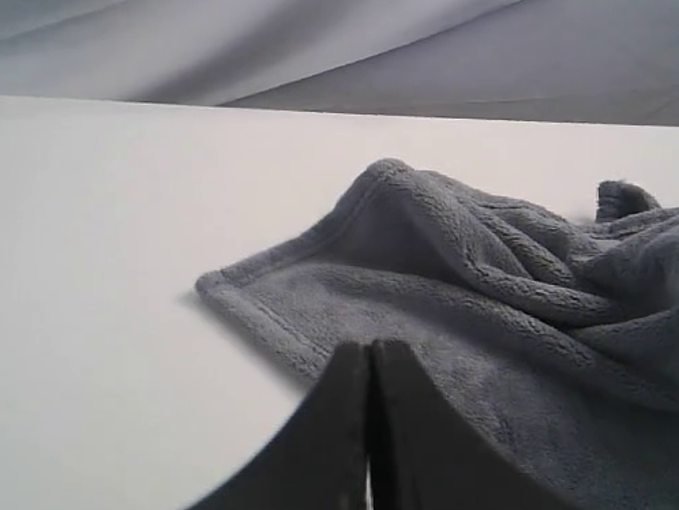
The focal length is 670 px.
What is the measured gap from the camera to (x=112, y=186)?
570 mm

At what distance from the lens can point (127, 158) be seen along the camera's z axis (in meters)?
0.610

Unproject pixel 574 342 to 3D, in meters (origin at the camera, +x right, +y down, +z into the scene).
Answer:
(0.126, 0.047, 0.357)

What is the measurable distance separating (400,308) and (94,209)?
10.61 inches

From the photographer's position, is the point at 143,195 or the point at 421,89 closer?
the point at 143,195

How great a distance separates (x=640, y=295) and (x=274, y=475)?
0.325 meters

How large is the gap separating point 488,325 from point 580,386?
0.194 feet

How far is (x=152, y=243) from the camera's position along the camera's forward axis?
1.630 feet

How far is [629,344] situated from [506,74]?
2.772 ft

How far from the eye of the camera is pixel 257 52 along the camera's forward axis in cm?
111.2

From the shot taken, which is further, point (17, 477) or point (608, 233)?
point (608, 233)

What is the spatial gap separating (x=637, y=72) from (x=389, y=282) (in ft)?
2.838

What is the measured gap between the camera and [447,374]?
1.224 feet

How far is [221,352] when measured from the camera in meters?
0.399

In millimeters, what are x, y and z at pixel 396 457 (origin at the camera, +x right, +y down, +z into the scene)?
(7, 25, 83)

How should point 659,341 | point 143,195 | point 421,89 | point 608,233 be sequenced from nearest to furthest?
point 659,341, point 608,233, point 143,195, point 421,89

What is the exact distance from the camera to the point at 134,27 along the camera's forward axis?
1115mm

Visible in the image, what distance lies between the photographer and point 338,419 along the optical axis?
0.090 metres

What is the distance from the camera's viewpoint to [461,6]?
3.392 feet

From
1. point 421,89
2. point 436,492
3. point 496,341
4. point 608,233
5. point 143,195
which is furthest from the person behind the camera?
point 421,89

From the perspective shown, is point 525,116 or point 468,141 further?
point 525,116

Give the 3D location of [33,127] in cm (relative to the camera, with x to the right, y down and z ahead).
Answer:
(-29.8, -12.5, 67.0)

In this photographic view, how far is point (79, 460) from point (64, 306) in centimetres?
13.1
